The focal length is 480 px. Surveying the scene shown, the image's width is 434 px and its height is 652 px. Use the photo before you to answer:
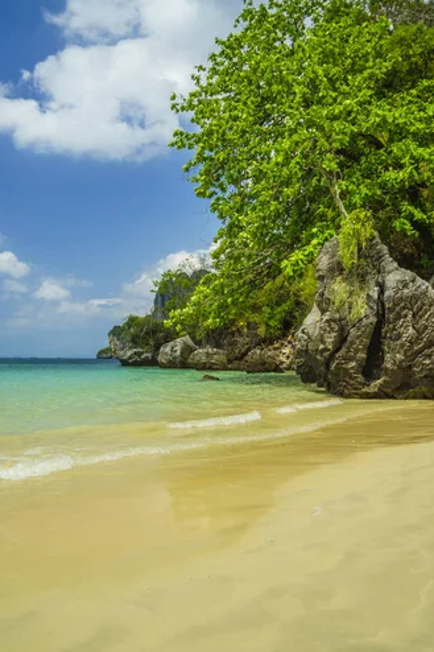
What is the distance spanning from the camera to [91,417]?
35.5 feet

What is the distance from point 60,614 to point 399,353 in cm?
1156

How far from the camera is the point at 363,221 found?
549 inches

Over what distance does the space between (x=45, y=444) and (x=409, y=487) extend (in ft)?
18.3

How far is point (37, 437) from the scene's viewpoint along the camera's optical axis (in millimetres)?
8461

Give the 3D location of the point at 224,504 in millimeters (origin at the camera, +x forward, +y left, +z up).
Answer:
(4522, -70, -1650)

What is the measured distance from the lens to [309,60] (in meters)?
17.1

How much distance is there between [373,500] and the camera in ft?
14.6

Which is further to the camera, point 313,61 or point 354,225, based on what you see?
point 313,61

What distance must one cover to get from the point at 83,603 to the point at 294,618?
118 cm

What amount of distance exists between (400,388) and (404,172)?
6.66m

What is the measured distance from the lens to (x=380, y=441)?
740cm

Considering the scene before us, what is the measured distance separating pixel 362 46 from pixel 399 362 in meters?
12.1

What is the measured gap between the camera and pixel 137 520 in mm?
4215

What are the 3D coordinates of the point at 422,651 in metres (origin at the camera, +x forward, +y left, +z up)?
(2.22, -0.91, -1.44)

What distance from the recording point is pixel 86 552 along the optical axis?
3553 millimetres

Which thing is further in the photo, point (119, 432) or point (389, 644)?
point (119, 432)

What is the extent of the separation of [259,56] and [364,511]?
1776 cm

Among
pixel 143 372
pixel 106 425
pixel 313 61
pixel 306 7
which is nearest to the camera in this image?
pixel 106 425

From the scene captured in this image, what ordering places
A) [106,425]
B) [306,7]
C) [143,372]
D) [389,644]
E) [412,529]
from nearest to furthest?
[389,644]
[412,529]
[106,425]
[306,7]
[143,372]

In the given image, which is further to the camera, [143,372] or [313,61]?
[143,372]

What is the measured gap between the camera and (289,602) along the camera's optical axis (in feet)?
8.78

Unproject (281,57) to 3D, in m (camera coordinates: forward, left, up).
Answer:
(17.43, -2.39, 9.92)
